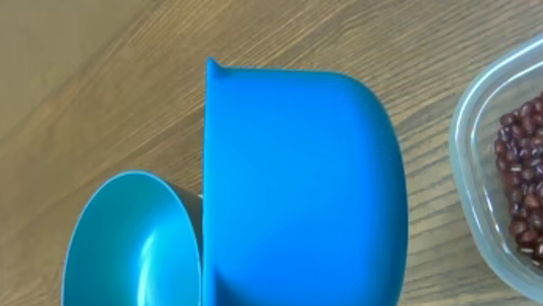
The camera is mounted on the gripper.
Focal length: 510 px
Does the surface at <289, 184> fall at a range of less than 5cm from the camera? Return JSON. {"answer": false}
Which object lies further away from the lens, the surface at <98, 98> or the surface at <281, 131>? Return JSON. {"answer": "surface at <98, 98>"}
Find the depth of the surface at <368, 294>. Measure in centimetres. Round it. Return JSON. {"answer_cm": 9}
Find the depth of the surface at <416, 25>. Measure in centimetres. Round it. Return JSON. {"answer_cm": 35}
I want the one farther from the camera, the surface at <509, 244> or the surface at <223, 207>. Return JSON. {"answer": "surface at <509, 244>"}
What's the as-the-crow-flies distance from the surface at <98, 98> to the surface at <416, 25>? Measure in centimetres. Round it. Return JSON. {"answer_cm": 40}
Let me check the distance from the surface at <223, 207> to the surface at <281, 131>. Measure in centimetres. Round it. Return JSON. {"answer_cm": 2}
